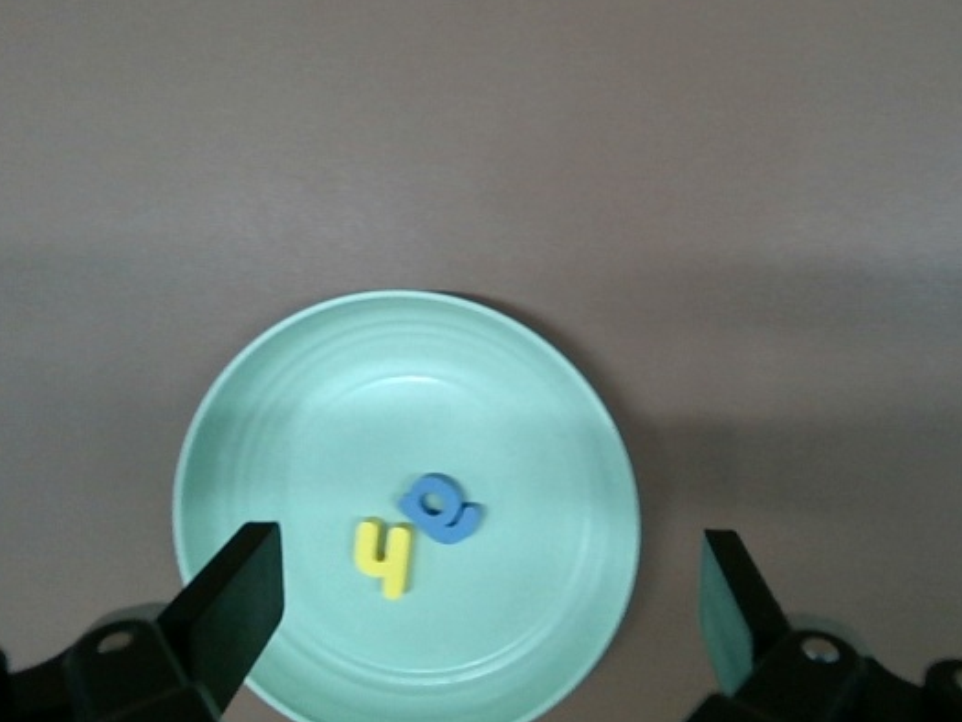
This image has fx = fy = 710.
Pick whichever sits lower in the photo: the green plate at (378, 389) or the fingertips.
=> the fingertips
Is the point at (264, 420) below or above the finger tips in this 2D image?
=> above
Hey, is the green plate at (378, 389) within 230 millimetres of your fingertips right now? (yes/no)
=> yes
